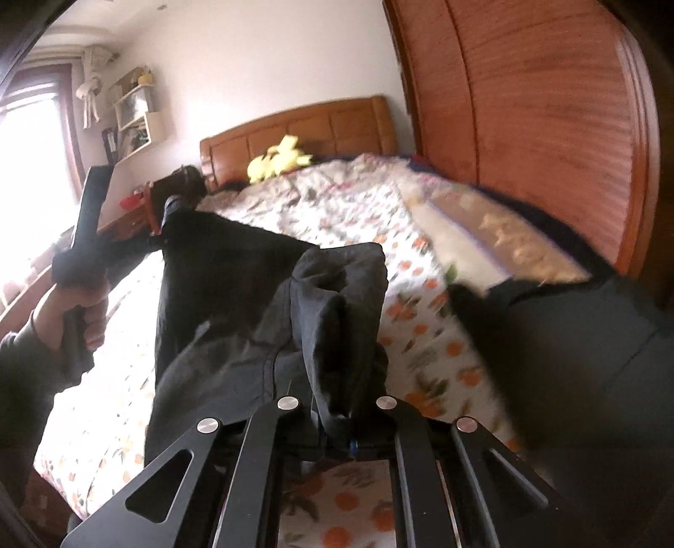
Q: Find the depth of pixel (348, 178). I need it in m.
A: About 1.35 m
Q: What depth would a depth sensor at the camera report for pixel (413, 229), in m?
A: About 0.55 m
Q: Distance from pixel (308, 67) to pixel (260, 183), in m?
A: About 1.02 m
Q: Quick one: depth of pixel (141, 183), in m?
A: About 1.79 m
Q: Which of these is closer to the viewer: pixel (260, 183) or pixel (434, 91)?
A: Pixel (434, 91)
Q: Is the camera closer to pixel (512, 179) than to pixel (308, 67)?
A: Yes
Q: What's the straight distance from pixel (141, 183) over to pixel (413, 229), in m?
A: About 2.53 m
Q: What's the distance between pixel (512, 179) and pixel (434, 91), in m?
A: About 0.73 m
